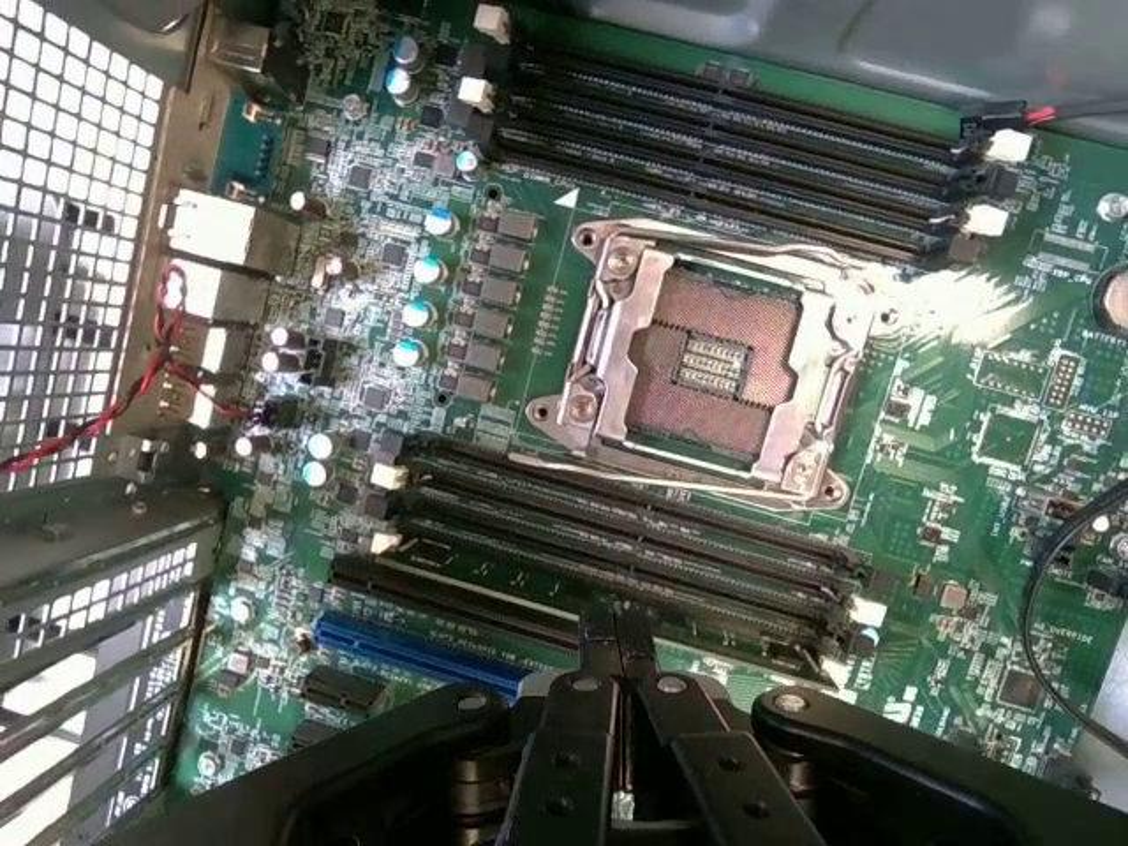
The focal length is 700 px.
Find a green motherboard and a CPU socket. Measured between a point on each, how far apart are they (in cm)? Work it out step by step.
Green motherboard: pixel (984, 423), depth ≈ 20.7 cm
CPU socket: pixel (718, 353), depth ≈ 21.1 cm
Gap across the image ≈ 8.2 cm
Depth gap = 21.1 - 20.7 = 0.4 cm
Distance = sqrt(gap across the image^2 + depth gap^2) = sqrt(8.2^2 + 0.4^2) = 8.2 cm
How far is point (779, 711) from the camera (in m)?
0.100
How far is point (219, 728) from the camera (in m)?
0.241
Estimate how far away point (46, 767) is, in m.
0.181
